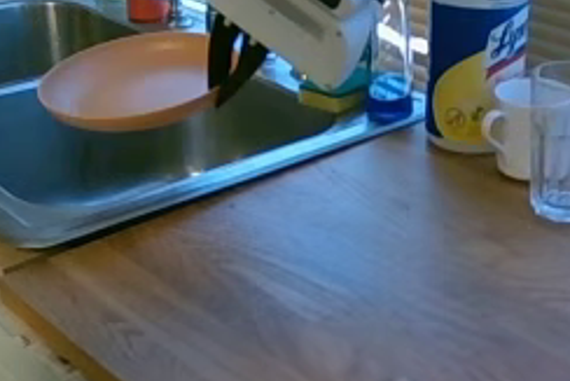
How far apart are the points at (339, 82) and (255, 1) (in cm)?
9.5
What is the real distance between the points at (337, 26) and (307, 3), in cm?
3.0
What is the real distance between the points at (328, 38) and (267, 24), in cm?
5.7
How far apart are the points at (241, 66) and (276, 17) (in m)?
0.072
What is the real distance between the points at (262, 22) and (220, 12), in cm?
4.7
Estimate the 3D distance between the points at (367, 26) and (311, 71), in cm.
6.1
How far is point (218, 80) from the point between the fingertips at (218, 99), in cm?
3.0
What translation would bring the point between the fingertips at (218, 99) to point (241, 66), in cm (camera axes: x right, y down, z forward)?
3.1, -1.9, -4.8
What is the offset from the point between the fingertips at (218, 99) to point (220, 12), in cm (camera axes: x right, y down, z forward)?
1.7, -6.0, -7.2
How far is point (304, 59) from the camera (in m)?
0.772
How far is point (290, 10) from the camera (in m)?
0.753
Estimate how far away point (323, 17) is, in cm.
73.0
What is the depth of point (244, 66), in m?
0.813
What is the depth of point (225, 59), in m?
0.817
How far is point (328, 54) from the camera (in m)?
0.759
